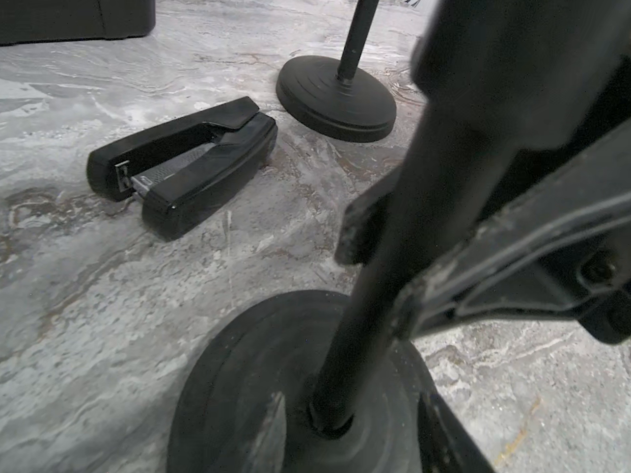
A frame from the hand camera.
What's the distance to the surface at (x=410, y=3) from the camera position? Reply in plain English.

The surface at (x=410, y=3) sits about 0.690 meters away.

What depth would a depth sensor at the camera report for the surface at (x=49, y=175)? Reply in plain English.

Somewhere near 0.189 meters.

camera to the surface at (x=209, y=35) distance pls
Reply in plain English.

0.335 meters or so.

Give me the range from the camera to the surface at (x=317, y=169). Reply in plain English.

About 0.247 meters.

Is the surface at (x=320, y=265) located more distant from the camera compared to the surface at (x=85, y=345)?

Yes.

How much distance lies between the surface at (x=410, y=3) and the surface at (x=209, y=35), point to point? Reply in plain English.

My estimate is 0.558 meters.

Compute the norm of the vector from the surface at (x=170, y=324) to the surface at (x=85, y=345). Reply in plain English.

My estimate is 0.030 meters.

